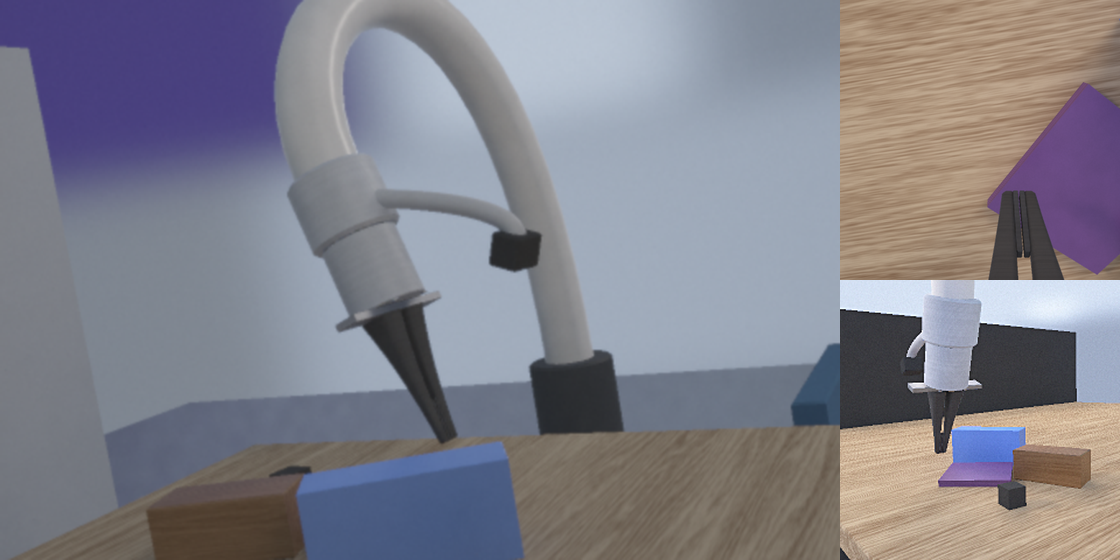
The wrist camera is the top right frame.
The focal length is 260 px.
I'm wondering how far the tile at pixel (1097, 179) is from pixel (881, 225). (in centimetres)
15.4 cm.
Checking: how far is pixel (898, 200) from pixel (1110, 258) in centimetres?
15.7 cm.
What's the range from the camera to pixel (1106, 250) in centimetres?
17.6 cm.
Would you say the tile at pixel (1097, 179) or pixel (898, 200) is farther from the camera?
Pixel (898, 200).
is pixel (881, 225) behind pixel (859, 104) depth-wise
Yes.
